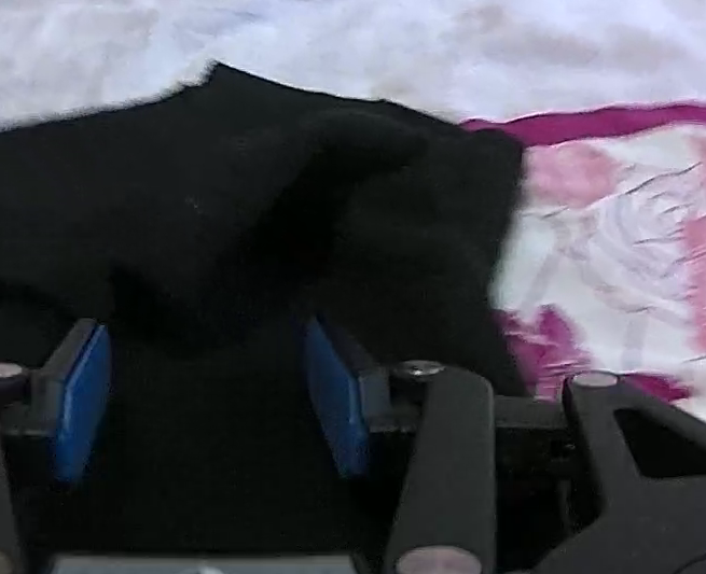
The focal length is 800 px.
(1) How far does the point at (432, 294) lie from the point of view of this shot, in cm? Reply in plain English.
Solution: I'd say 17.1 cm.
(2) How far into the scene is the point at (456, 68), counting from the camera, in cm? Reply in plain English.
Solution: Roughly 30.3 cm.
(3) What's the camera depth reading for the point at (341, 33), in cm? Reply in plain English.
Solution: Roughly 33.5 cm from the viewpoint.
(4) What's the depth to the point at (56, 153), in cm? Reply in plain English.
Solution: 27.8 cm or so.
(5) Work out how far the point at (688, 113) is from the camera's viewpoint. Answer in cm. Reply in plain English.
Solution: Its depth is about 26.3 cm.
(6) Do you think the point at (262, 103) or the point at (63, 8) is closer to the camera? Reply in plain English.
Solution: I'd say the point at (262, 103).
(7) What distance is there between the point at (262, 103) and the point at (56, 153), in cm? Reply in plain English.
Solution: About 7.9 cm apart.
